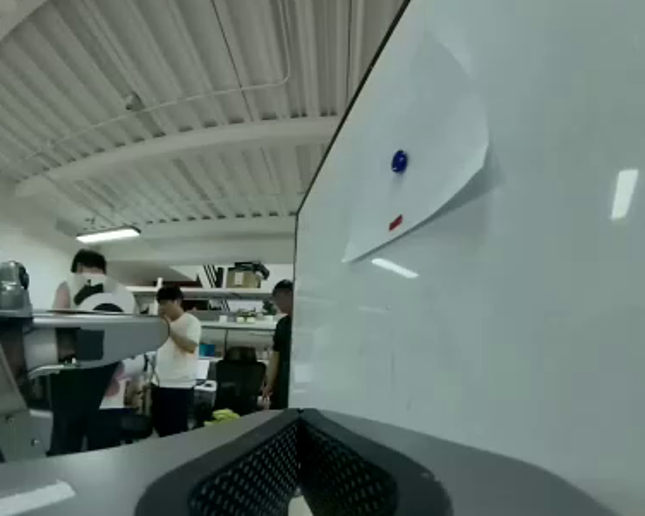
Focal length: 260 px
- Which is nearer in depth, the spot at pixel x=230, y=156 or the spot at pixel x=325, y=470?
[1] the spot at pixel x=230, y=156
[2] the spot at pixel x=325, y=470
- 2
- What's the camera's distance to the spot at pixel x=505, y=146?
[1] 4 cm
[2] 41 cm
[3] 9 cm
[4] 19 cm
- 4
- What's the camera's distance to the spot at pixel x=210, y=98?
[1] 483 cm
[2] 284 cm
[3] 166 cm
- 3
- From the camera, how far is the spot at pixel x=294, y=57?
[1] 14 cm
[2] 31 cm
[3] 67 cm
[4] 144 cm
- 4
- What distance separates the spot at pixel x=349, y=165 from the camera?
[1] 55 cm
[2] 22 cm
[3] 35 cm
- 1
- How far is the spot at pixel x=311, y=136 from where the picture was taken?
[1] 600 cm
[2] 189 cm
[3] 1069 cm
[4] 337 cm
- 2
